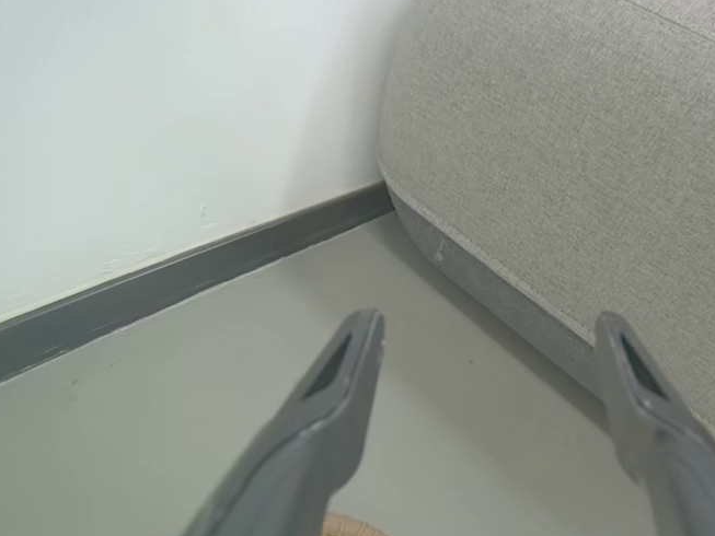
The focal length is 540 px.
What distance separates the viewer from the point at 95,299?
0.454m

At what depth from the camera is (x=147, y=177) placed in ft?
1.399

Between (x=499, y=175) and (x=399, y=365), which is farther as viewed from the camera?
(x=399, y=365)

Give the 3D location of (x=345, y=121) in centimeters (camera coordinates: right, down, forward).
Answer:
(-0.8, -13.3, 51.1)

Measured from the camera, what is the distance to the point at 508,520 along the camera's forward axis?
0.383 meters

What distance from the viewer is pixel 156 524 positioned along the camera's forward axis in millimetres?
367

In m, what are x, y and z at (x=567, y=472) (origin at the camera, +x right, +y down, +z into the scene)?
(0.178, 0.176, 0.417)

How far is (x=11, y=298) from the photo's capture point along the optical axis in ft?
1.368

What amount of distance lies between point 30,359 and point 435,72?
14.34 inches

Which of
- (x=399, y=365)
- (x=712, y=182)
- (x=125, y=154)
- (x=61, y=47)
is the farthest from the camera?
(x=399, y=365)

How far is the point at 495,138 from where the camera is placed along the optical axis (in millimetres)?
364

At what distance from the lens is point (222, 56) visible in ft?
1.322

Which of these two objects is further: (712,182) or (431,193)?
(431,193)

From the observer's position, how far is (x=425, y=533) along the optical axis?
1.220ft

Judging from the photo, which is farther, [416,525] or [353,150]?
[353,150]

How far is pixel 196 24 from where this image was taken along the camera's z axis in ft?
1.244

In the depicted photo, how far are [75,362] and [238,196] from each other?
180mm

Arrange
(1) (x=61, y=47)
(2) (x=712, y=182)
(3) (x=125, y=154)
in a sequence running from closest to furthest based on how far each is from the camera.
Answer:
1. (2) (x=712, y=182)
2. (1) (x=61, y=47)
3. (3) (x=125, y=154)

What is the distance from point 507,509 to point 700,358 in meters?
0.191

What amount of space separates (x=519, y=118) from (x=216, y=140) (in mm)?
232

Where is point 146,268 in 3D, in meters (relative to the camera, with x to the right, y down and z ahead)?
(-0.166, 0.002, 0.476)

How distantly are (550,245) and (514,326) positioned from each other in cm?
9.4

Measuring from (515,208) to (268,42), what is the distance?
21.6 cm
